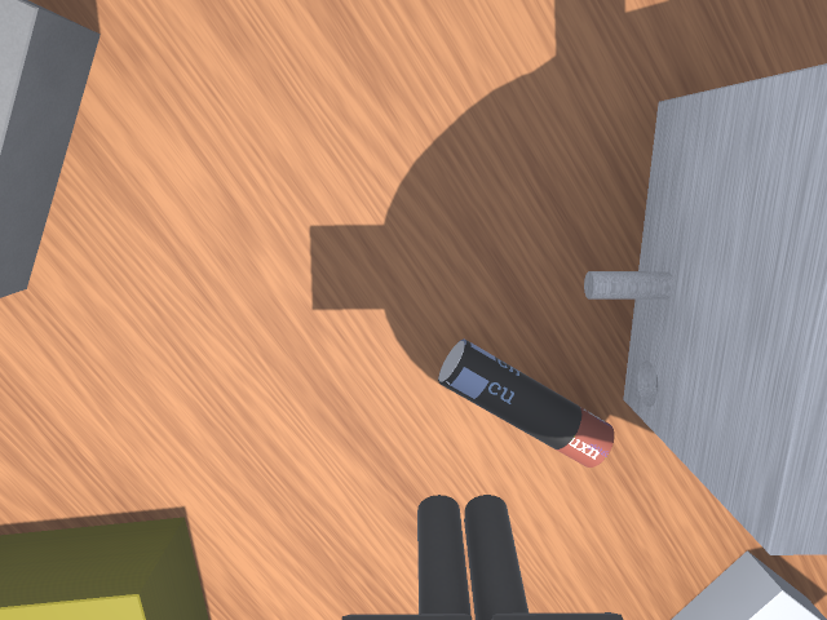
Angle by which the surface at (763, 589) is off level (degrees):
90
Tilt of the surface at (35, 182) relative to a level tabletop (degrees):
90
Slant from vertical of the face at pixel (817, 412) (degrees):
90
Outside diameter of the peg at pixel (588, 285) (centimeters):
0.9
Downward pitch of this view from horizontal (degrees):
75
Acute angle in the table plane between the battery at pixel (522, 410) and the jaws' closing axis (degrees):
32
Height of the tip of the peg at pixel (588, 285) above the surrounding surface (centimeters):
2.5
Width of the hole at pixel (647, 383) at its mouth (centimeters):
1.6
